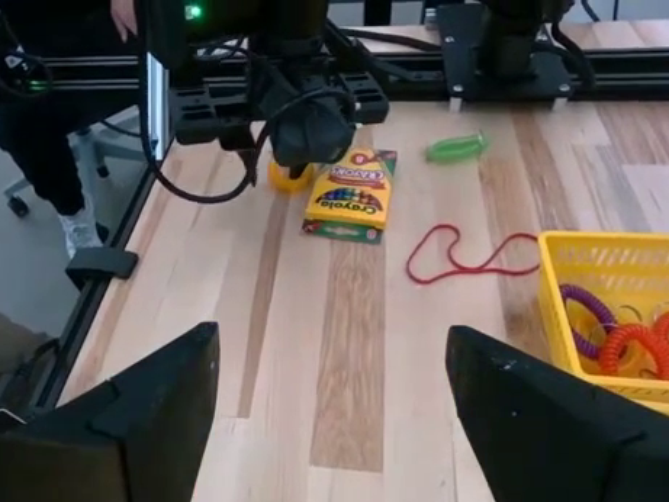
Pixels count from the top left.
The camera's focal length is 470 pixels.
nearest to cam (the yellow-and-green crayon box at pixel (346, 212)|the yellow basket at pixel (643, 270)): the yellow basket
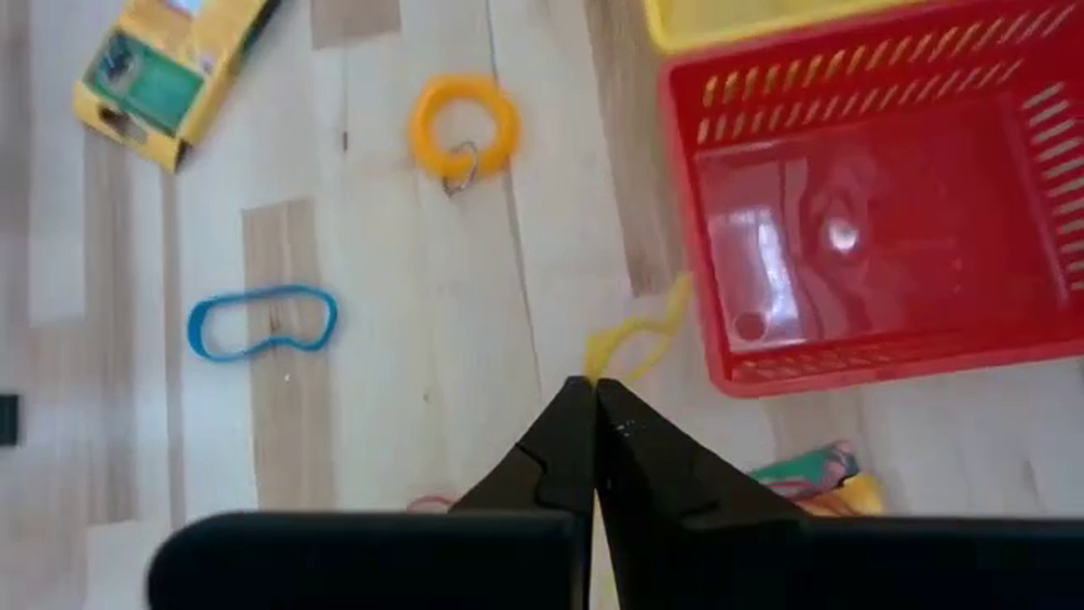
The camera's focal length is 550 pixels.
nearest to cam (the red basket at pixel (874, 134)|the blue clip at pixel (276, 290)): the red basket
